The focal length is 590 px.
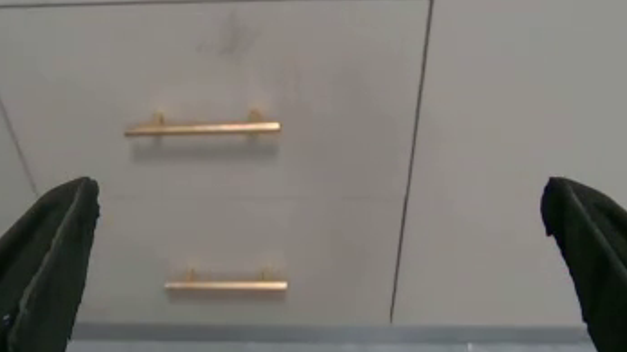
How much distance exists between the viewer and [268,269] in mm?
776

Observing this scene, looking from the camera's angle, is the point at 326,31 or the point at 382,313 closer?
the point at 326,31

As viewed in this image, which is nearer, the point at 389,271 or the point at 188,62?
the point at 188,62

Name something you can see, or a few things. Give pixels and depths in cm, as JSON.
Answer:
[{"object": "drawers", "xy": [203, 127], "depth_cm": 60.2}]

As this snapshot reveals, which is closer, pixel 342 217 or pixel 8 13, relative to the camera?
pixel 8 13

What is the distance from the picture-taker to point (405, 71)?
0.598 meters

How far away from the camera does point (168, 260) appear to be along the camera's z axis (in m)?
0.768

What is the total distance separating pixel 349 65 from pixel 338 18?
50 millimetres

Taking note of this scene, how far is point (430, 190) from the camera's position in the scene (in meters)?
0.693

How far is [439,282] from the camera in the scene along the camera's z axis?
0.806 m

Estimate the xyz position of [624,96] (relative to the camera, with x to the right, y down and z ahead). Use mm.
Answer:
(311, -80, 618)

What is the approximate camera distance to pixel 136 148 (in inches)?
25.02

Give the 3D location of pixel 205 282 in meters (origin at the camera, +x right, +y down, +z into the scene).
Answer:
(-0.151, 0.145, 0.792)

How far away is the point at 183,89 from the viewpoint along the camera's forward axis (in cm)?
59.4

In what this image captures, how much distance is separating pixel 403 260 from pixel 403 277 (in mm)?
32

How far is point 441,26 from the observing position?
570mm

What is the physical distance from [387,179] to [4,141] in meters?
0.426

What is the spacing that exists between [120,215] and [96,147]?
0.357 ft
